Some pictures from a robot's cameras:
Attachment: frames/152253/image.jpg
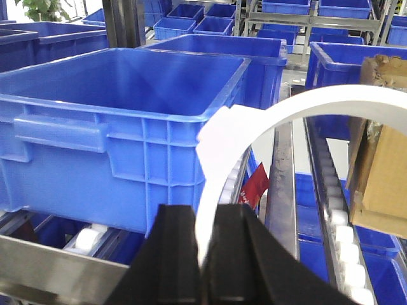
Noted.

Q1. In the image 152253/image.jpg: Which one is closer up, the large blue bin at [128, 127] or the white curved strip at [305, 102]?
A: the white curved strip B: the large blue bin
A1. A

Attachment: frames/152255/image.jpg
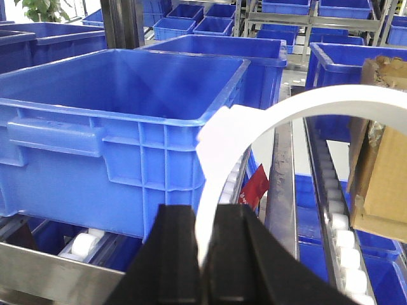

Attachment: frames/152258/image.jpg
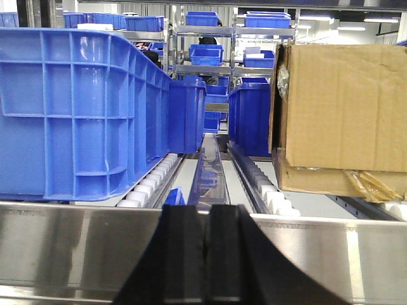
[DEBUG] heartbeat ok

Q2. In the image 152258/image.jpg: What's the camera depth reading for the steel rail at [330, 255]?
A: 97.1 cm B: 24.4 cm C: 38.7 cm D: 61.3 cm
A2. B

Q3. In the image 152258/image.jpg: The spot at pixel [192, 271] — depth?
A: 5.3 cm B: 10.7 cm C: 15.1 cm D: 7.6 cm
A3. D

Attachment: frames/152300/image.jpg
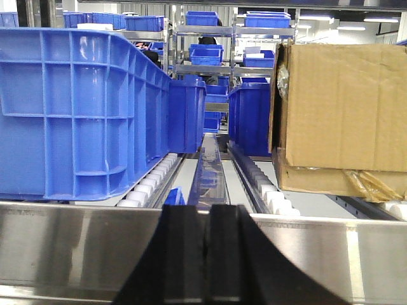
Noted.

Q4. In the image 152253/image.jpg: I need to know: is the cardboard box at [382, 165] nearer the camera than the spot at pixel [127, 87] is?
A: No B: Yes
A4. B

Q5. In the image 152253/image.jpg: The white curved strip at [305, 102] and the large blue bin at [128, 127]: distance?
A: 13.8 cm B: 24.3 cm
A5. B

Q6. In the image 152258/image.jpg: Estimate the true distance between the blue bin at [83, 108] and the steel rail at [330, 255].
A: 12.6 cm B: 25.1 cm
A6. B

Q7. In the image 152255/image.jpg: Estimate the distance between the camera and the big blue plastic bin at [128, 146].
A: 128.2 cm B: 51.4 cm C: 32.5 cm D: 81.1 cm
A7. C

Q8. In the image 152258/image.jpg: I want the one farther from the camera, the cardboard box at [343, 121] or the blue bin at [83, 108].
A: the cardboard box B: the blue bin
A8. A

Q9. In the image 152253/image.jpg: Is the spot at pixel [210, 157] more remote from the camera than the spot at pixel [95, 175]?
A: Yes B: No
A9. B

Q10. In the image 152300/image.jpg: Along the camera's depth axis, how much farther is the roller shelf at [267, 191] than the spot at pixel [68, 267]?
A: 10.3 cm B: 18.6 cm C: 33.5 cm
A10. B

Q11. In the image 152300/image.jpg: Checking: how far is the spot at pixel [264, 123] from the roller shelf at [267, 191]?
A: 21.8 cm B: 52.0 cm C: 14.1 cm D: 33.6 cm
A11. D

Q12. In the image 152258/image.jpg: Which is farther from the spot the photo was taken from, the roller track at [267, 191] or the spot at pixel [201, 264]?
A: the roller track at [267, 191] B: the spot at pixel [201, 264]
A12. A

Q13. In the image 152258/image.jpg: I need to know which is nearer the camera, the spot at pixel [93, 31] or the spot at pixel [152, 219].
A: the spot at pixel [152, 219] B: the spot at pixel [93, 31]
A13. A

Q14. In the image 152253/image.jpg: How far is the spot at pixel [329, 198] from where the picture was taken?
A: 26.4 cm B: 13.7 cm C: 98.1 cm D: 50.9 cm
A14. D

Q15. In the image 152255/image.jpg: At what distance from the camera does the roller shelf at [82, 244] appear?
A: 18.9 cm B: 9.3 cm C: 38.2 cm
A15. C

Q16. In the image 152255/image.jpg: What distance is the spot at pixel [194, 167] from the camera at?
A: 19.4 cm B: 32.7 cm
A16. B

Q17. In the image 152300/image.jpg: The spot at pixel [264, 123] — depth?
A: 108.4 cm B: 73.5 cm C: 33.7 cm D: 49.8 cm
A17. B

